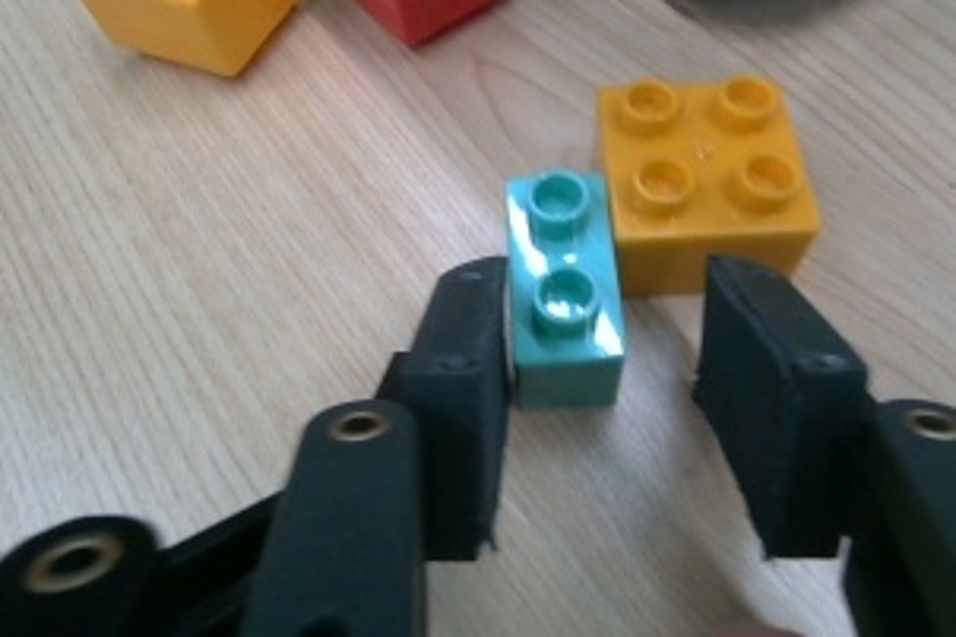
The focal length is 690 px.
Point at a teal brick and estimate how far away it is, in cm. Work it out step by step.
Location: (568, 324)
Edge pixels: (509, 291), (617, 288)
Span in the image = √((617 - 509)² + (291 - 288)²) = 108 px
Real span ≈ 1.4 cm
Depth = focal length · real span / span in the image = 690 · 1.4 / 108 = 8.9 cm
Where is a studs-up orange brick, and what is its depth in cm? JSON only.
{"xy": [701, 160], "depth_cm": 11.3}
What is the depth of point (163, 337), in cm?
11.6
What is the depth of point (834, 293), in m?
0.118
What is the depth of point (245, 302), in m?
0.119
